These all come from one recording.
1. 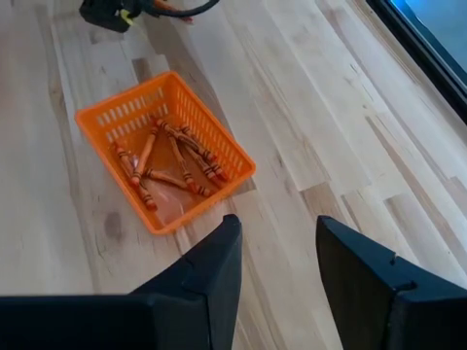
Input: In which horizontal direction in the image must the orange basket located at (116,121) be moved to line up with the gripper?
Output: right
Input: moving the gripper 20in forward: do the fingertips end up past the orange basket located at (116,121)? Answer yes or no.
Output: Yes.
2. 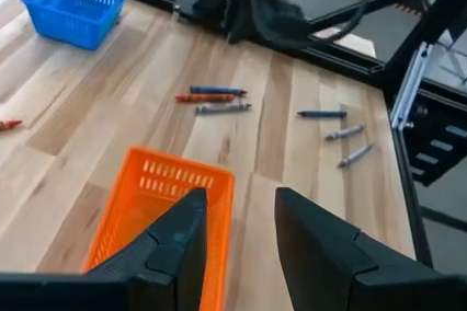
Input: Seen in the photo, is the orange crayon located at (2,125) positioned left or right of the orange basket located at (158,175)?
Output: left
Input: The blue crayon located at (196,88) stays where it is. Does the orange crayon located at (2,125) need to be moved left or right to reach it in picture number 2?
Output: right
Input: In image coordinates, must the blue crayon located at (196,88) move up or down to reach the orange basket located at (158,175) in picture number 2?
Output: down
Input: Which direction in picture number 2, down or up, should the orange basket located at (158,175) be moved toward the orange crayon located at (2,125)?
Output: up
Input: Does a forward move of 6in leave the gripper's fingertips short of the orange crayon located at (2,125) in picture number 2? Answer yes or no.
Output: Yes.
